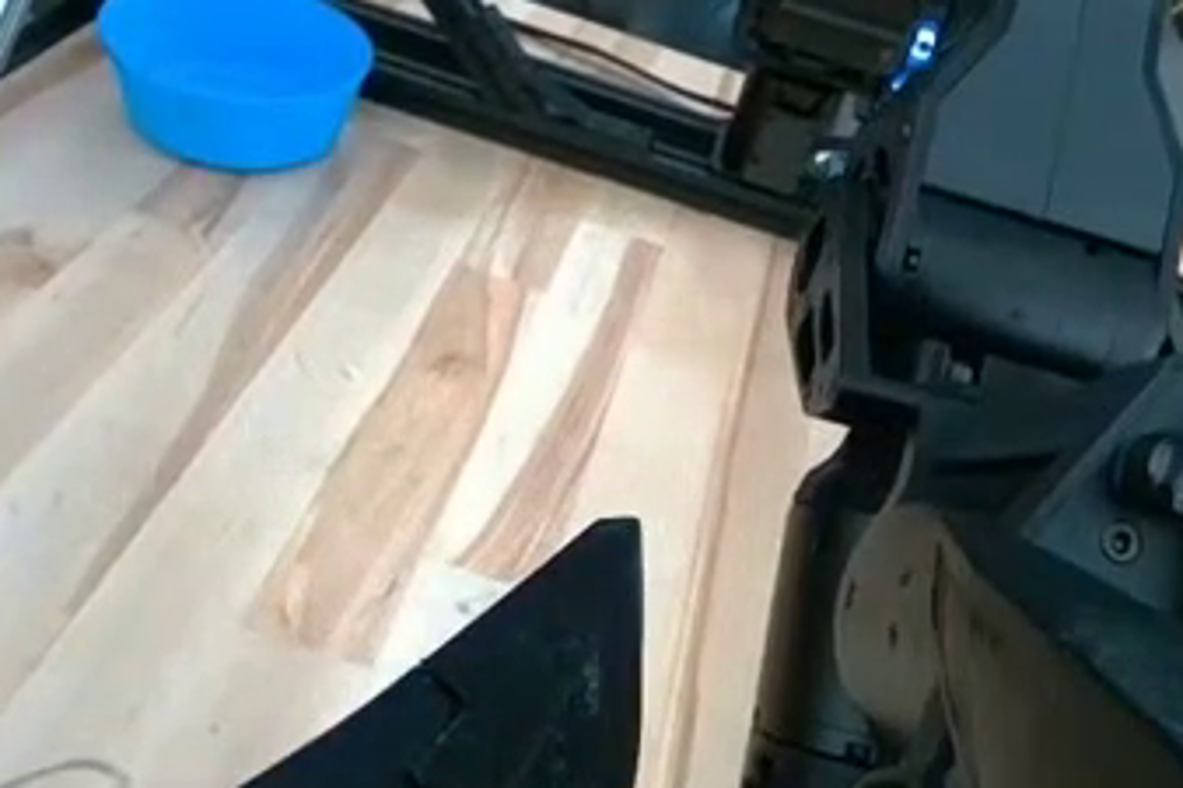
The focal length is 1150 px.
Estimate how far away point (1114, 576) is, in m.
0.149
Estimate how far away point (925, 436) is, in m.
0.195
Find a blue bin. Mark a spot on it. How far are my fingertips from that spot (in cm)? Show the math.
Where the fingertips would meet: pixel (817, 582), depth ≈ 10.9 cm
Blue bin: pixel (239, 57), depth ≈ 56.0 cm
Forward = object depth - fingertip depth = 56.0 - 10.9 = 45.1 cm
Right of the fingertips ≈ -24.1 cm
Down from the fingertips ≈ -18.1 cm
Straight-line distance = sqrt(forward^2 + right^2 + down^2) = sqrt(45.1^2 + (-24.1)^2 + (-18.1)^2) = 54.2 cm
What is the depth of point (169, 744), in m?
0.319
